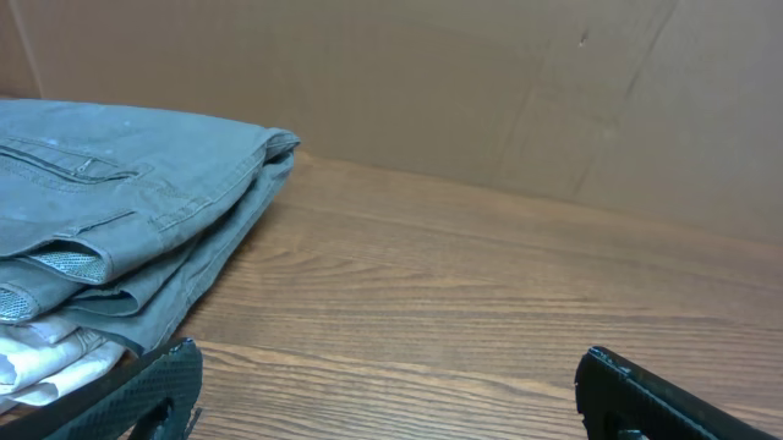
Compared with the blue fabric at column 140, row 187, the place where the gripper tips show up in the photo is lower.
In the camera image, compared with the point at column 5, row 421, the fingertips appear higher.
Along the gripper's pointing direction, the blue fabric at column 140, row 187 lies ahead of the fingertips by 0.189 m.
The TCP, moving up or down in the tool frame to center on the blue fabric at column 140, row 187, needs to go 0.029 m down.
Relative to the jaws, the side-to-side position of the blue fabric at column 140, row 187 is 0.179 m to the left.
